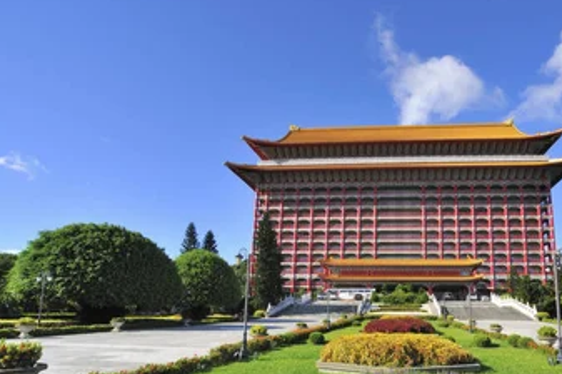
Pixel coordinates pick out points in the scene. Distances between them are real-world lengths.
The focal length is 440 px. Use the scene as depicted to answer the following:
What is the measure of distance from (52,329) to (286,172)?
5460cm

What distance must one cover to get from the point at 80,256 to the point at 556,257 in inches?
1069

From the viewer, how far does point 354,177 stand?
75.1 meters

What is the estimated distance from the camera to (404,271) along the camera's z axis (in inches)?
2295

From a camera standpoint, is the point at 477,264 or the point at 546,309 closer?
the point at 546,309

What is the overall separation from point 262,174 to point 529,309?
50.8m

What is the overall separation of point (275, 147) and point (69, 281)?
55.2m

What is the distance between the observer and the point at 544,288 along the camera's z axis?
4535 centimetres

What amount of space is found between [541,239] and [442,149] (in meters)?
22.0

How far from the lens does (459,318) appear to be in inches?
1502

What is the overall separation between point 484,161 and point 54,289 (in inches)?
2501

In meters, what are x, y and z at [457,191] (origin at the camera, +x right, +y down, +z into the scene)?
(29.50, 0.61, 69.12)

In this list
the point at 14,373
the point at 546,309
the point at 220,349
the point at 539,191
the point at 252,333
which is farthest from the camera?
the point at 539,191

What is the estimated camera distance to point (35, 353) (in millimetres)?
9325

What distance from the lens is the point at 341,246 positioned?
70.9 metres

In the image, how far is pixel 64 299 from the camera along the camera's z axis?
29589 mm

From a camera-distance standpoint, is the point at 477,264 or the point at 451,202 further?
the point at 451,202

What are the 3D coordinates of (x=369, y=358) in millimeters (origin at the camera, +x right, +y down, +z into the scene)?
(2392, 4625, 11131)

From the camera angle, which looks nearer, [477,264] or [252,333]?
[252,333]

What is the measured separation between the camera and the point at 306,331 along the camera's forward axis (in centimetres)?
2127

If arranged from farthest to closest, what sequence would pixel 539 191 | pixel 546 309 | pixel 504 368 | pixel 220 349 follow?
1. pixel 539 191
2. pixel 546 309
3. pixel 220 349
4. pixel 504 368

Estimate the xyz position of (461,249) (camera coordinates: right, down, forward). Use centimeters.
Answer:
(2883, 989, 6528)

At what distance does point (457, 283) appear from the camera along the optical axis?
2190 inches
